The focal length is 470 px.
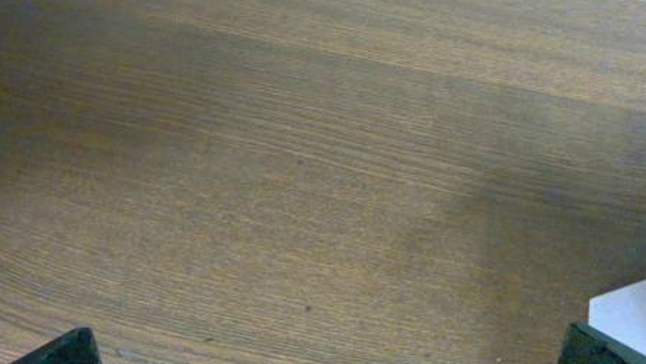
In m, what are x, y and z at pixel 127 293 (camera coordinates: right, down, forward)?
(-0.132, 0.075, 0.321)

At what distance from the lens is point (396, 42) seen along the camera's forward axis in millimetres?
410

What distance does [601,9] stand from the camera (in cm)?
42.4

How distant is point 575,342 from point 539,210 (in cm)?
27.7

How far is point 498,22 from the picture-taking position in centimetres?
41.9

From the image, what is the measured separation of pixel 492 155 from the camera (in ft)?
1.188

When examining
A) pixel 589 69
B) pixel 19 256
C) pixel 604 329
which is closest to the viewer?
pixel 604 329

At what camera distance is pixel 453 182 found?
1.156 feet

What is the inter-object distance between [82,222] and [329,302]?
0.187 meters

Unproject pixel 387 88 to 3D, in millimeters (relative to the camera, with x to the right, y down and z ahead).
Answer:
(54, -77, 390)

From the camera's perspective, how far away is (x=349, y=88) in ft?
1.280

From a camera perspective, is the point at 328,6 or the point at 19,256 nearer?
the point at 19,256

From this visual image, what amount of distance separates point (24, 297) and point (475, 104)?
36.0 cm

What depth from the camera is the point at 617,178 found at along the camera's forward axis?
352 millimetres

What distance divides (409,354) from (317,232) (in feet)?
0.335

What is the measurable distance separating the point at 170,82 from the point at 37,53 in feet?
0.409

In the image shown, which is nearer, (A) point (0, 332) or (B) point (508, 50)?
(A) point (0, 332)

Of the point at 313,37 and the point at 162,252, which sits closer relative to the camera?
the point at 162,252

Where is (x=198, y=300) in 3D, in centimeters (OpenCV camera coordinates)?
(-8.3, 7.9, 31.8)

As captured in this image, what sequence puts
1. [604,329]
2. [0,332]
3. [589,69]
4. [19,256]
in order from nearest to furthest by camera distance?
[604,329], [0,332], [19,256], [589,69]

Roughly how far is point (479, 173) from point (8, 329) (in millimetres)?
344

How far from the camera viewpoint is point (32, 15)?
16.93 inches

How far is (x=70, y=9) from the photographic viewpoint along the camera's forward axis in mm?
432
